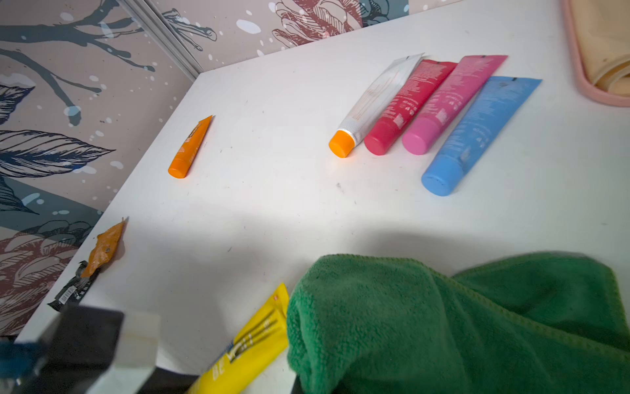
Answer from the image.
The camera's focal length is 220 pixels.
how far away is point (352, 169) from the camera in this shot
25.9 centimeters.
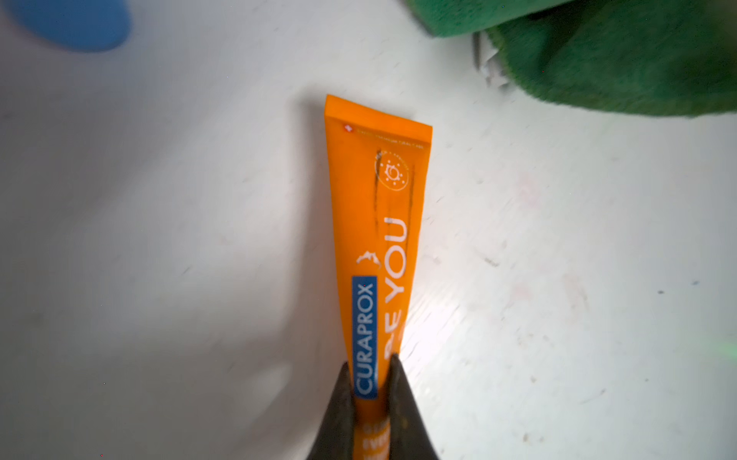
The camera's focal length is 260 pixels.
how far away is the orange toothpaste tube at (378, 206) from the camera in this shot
9.2 centimeters.
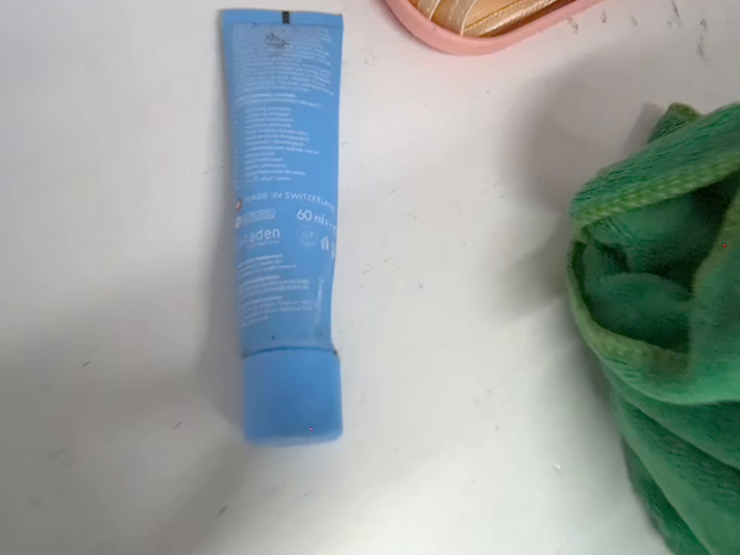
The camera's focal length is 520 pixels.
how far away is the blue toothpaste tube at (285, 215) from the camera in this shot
15.6 centimeters.
